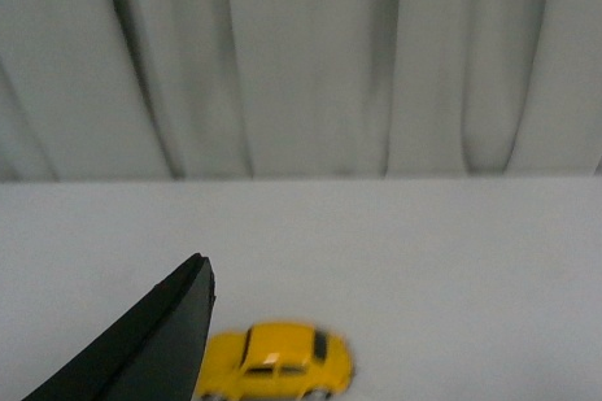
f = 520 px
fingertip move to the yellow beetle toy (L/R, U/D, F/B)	61 mm to the left, 224 mm down, 141 mm forward
